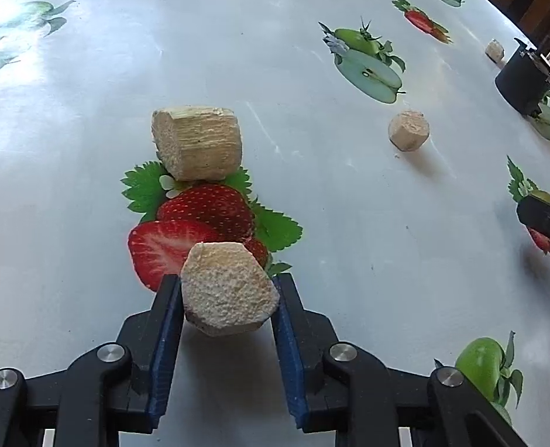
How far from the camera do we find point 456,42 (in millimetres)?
355

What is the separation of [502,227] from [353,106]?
137 mm

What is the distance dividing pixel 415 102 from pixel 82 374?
0.268 m

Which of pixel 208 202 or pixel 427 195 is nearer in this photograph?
pixel 208 202

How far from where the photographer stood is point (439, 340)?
0.536 ft

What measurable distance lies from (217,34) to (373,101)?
0.116 meters

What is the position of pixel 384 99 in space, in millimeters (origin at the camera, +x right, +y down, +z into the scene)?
(80, -86, 239)

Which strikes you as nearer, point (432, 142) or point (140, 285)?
point (140, 285)

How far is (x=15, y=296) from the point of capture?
0.367ft

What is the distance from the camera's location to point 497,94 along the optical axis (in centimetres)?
32.4

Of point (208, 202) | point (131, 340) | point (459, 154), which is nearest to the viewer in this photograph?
point (131, 340)

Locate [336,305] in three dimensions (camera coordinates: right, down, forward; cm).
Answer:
(2.8, 3.6, 15.5)

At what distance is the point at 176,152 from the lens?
0.139 meters

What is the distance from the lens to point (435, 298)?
174 mm

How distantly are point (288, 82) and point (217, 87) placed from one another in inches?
1.86

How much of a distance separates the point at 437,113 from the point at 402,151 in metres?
0.071

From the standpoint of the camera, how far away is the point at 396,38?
29.8 centimetres

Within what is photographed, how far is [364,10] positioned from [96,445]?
38.2cm

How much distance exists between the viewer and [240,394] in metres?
0.126

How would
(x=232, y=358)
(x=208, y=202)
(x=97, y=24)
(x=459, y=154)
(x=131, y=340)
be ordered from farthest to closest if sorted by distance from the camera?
(x=459, y=154) → (x=97, y=24) → (x=208, y=202) → (x=232, y=358) → (x=131, y=340)

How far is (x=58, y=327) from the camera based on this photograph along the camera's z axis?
11.4cm

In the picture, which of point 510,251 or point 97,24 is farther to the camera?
point 510,251

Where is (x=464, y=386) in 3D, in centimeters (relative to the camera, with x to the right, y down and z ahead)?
(4.5, 3.9, 7.0)
